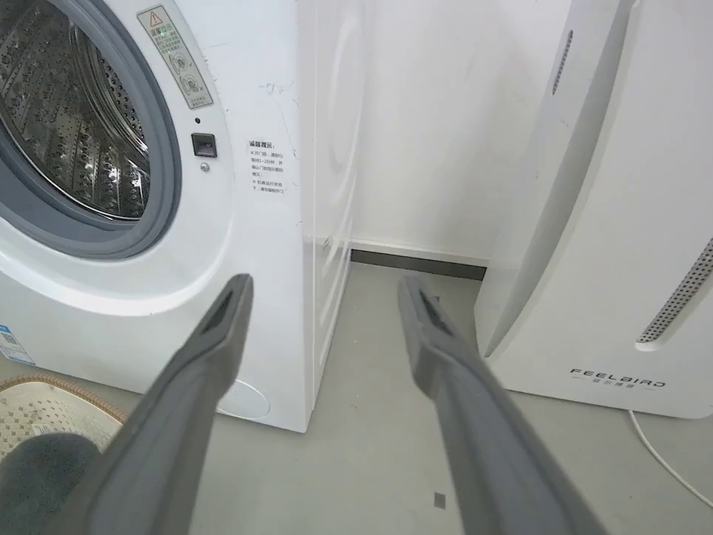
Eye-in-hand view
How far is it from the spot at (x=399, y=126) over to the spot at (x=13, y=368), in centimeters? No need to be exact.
The distance is about 93 centimeters.
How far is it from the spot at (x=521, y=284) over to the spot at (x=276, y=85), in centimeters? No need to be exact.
The distance is about 48 centimeters.
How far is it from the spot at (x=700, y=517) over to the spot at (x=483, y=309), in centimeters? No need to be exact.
The distance is about 44 centimeters.
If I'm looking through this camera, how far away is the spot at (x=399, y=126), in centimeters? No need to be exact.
About 79 centimeters.
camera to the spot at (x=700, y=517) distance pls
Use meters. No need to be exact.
That's 0.55 meters.
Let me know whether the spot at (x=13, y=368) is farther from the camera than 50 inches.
No
